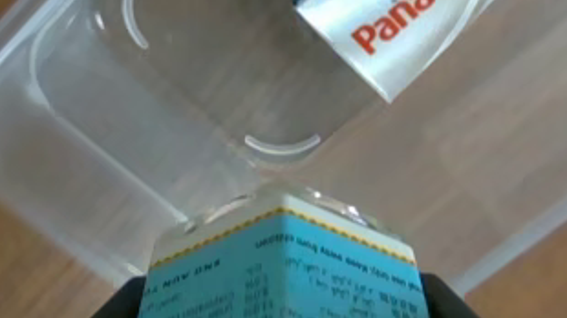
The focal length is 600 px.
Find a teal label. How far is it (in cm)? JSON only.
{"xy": [282, 295], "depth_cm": 6.8}
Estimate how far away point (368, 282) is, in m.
0.077
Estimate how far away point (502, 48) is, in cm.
24.3
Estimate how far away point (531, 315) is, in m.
0.303
